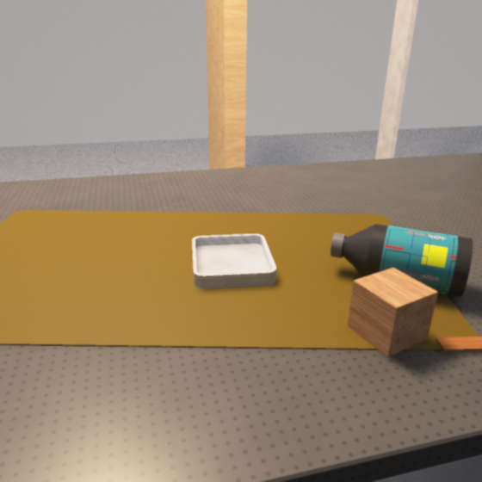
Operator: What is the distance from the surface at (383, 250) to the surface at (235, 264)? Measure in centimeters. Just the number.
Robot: 18.3
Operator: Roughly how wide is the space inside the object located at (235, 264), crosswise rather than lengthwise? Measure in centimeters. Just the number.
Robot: 9.2
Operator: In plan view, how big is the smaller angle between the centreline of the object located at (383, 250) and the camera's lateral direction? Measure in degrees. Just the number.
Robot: 23
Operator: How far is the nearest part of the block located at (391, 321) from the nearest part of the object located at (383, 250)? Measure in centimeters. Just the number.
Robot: 4.1
